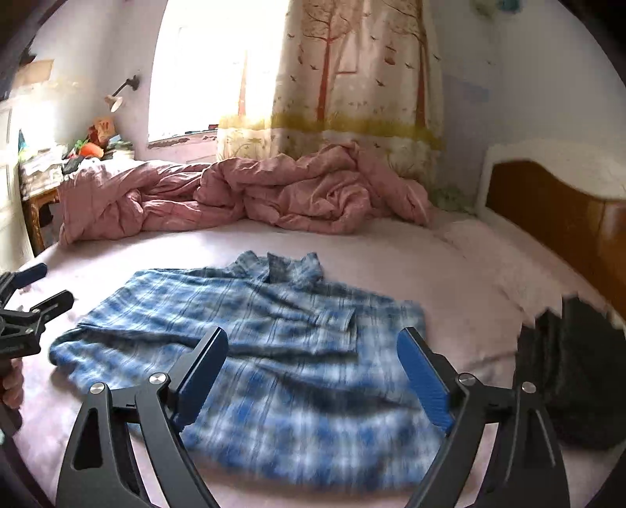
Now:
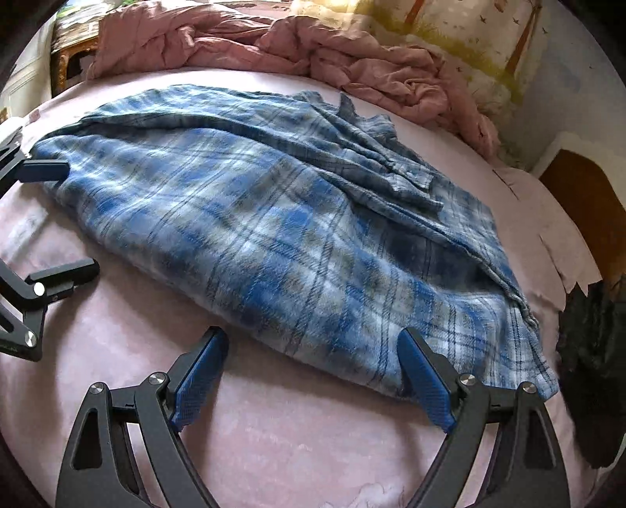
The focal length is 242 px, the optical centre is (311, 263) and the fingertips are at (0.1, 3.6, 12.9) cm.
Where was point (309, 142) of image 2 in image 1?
[247, 328]
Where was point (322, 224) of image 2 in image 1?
[259, 409]
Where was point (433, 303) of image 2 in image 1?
[335, 439]
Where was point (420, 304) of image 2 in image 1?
[327, 442]
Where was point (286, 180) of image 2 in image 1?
[233, 383]
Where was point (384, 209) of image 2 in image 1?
[302, 379]
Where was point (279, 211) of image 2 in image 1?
[233, 409]
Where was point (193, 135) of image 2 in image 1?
[168, 351]
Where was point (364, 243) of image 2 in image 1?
[291, 408]
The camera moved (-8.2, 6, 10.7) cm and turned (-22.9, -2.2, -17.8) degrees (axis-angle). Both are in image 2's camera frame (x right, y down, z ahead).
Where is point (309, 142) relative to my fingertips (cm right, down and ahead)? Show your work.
Same point in image 1: (247, 328)
Lens distortion: too large to triangulate
Estimated depth ≈ 24.6 cm
Right of the camera ≈ -0.2 cm
Down from the camera ≈ -13.5 cm
Offset = (right, down, depth) − fingertips = (-0.2, -13.5, 24.6) − (0.1, 3.6, 12.9) = (-0.3, -17.1, 11.7) cm
Is that point where the fingertips would close? no
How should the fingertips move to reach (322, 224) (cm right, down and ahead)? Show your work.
Same point in image 1: (259, 409)
Lens distortion: too large to triangulate
Estimated depth ≈ 13.6 cm
Right of the camera = (x − centre x) × depth / focal length = (322 − 311) × 13.6 / 242 = 0.6 cm
Down from the camera = (y − centre y) × depth / focal length = (224 − 263) × 13.6 / 242 = -2.2 cm
Offset = (right, down, depth) − fingertips = (0.6, -2.2, 13.6) − (0.1, 3.6, 12.9) = (0.5, -5.8, 0.7) cm
Is that point where the fingertips would close? no
